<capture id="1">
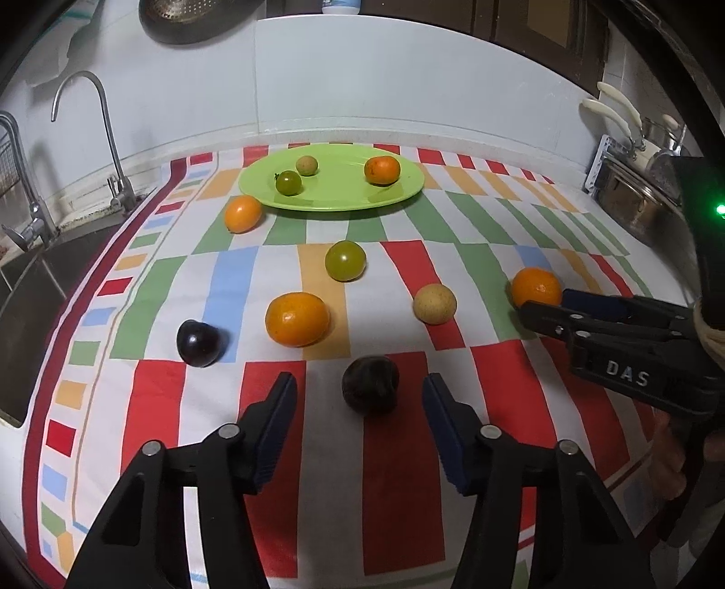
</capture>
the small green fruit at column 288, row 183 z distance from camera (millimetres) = 263
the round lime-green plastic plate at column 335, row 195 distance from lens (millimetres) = 281
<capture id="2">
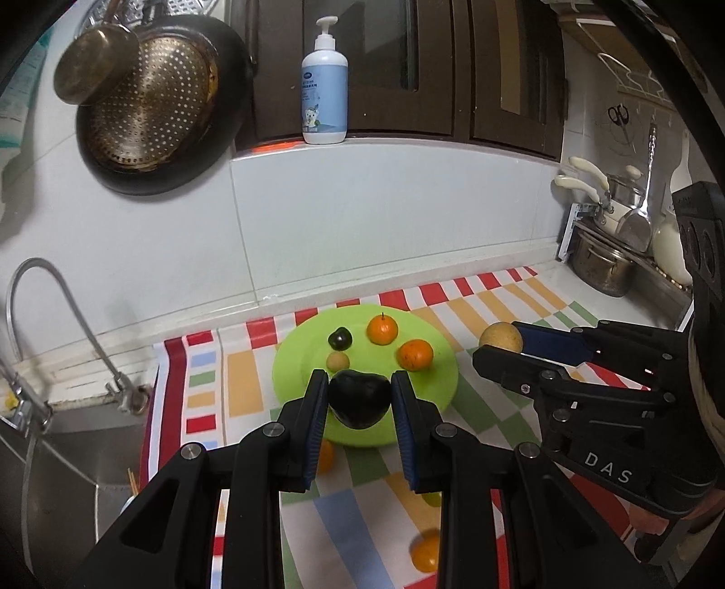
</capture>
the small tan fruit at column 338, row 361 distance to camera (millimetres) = 320
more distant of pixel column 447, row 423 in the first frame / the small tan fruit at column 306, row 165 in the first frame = small tan fruit at column 306, row 165 in the first frame
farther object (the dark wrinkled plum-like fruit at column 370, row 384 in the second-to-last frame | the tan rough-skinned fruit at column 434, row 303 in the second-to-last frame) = tan rough-skinned fruit
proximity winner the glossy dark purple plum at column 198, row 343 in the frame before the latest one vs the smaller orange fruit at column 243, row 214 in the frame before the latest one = glossy dark purple plum
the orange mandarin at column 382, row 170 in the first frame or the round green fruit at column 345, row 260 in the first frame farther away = orange mandarin
